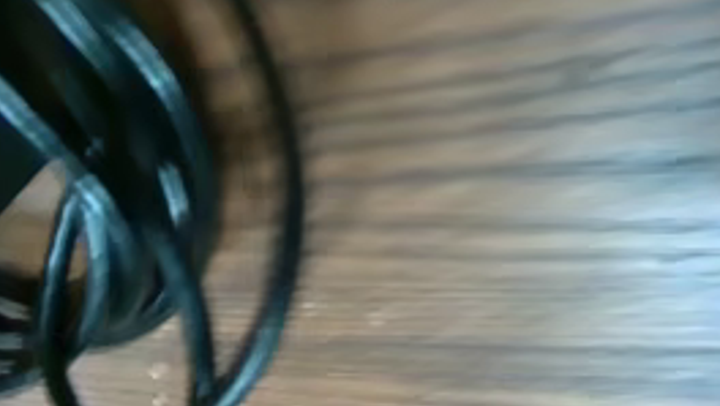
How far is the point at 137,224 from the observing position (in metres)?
0.141

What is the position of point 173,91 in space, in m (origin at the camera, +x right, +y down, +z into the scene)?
(-0.028, -0.017, 0.131)

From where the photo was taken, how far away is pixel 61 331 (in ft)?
0.558

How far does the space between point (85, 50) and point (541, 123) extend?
0.067 metres

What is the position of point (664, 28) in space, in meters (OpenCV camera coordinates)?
(0.036, -0.021, 0.106)

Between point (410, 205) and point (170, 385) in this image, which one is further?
point (170, 385)

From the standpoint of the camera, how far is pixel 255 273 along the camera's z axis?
162mm

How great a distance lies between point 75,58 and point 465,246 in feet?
0.216

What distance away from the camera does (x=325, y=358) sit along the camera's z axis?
168 mm

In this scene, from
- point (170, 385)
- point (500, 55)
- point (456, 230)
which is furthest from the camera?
point (170, 385)

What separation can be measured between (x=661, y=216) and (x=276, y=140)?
0.058 metres

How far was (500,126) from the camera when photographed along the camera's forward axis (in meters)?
0.122

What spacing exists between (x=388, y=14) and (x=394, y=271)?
4.7cm

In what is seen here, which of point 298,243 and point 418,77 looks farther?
point 298,243

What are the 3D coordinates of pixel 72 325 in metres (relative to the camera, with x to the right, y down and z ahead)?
(-0.056, 0.024, 0.170)

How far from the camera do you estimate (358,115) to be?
5.15 inches

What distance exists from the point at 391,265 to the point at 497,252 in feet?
0.063

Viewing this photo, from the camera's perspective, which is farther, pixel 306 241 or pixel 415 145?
pixel 306 241

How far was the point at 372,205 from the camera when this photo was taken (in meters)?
0.141

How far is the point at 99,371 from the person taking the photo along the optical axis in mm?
205

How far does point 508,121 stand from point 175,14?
5.2cm

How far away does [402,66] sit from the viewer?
4.82 inches

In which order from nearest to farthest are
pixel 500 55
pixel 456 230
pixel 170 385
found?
pixel 500 55 → pixel 456 230 → pixel 170 385
